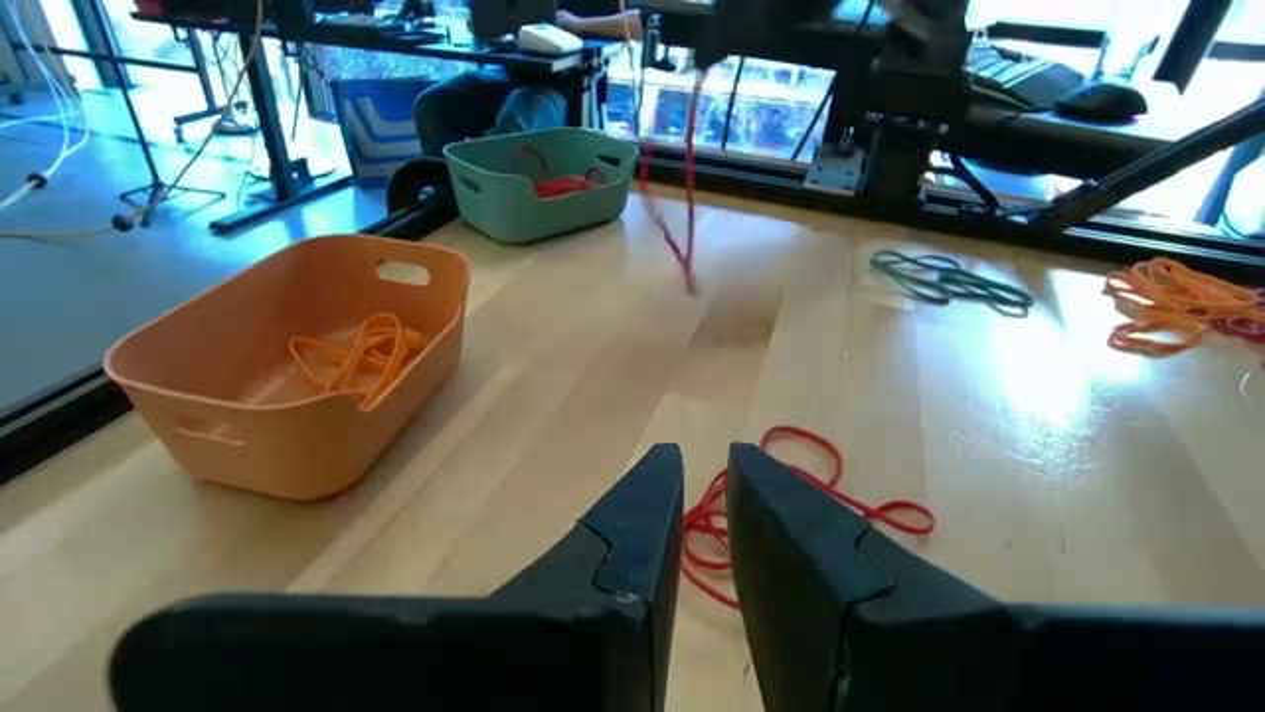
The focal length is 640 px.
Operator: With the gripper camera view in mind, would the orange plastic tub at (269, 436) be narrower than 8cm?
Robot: No
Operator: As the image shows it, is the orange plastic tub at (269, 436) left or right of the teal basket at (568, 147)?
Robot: Left
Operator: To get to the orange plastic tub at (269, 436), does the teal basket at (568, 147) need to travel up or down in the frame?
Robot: Down
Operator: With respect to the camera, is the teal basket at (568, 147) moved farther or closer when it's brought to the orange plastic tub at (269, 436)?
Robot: Closer
